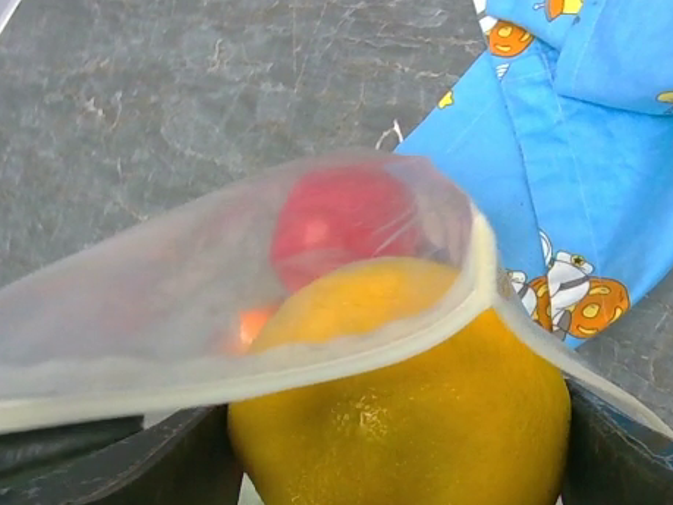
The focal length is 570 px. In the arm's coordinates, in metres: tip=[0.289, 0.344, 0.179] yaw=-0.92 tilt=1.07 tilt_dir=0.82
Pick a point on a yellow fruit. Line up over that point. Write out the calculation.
Yellow fruit: pixel (409, 474)
Where the gripper would land: (400, 386)
Gap right in the image: about 0.014 m
Gap up in the image: about -0.018 m
Image right, in the arm's axes = (cos(yaw), sin(yaw)) = (cos(-0.92), sin(-0.92)) = (0.606, -0.796)
Image up, in the arm's axes = (-sin(yaw), cos(yaw)) = (0.796, 0.606)
Move = gap right * image right + gap up * image up = 0.014 * (0.606, -0.796) + (-0.018) * (0.796, 0.606) = (-0.006, -0.022) m
New position = tip + move = (0.289, 0.344) + (-0.006, -0.022) = (0.283, 0.322) m
Distance to move = sqrt((-0.006)^2 + (-0.022)^2) = 0.023 m
Lined up to begin with (within 0.02 m)? 0.023 >= 0.02, so no
